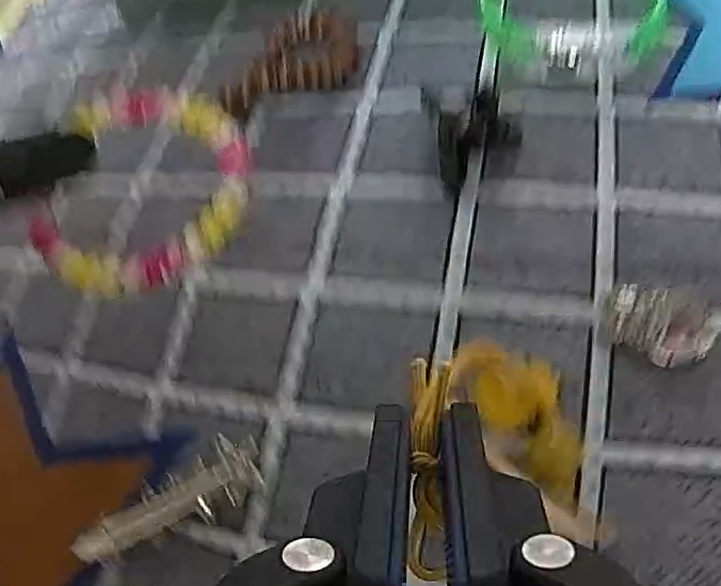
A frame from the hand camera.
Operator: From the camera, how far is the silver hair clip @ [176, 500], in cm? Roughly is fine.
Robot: 18
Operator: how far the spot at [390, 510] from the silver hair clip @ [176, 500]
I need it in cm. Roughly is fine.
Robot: 11
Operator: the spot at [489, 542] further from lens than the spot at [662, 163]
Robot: No.
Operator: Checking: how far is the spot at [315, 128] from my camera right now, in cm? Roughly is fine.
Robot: 24
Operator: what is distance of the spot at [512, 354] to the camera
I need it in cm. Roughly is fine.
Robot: 17
